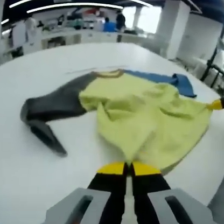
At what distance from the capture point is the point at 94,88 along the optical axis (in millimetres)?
345

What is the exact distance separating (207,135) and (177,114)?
12.4 centimetres

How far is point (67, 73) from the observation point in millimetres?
412

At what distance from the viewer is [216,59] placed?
0.596 metres

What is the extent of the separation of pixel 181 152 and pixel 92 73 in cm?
37.3

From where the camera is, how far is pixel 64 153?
18.8 cm

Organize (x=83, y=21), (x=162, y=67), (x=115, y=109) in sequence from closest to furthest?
(x=115, y=109)
(x=162, y=67)
(x=83, y=21)

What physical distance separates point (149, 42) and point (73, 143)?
3084 millimetres

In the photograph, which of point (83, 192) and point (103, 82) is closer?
point (83, 192)

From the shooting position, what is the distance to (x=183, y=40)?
3.290 metres

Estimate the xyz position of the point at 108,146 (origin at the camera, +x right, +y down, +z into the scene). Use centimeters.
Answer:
(-0.9, 6.5, 21.1)

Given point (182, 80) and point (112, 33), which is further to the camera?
point (112, 33)

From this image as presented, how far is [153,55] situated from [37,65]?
0.800m

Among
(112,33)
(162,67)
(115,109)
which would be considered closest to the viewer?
(115,109)

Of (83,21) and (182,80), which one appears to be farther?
(83,21)

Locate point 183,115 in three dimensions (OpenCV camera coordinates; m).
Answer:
(0.191, 0.009, 0.268)

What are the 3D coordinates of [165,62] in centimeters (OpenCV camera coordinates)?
(36.9, -35.6, 69.9)

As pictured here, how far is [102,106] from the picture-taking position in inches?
10.29

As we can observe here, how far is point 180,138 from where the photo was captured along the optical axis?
0.706ft

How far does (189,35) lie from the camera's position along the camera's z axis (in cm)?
299.6

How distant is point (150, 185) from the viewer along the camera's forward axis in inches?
2.78

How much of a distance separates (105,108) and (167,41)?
431.3cm

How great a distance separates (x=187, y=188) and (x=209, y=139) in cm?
17.6
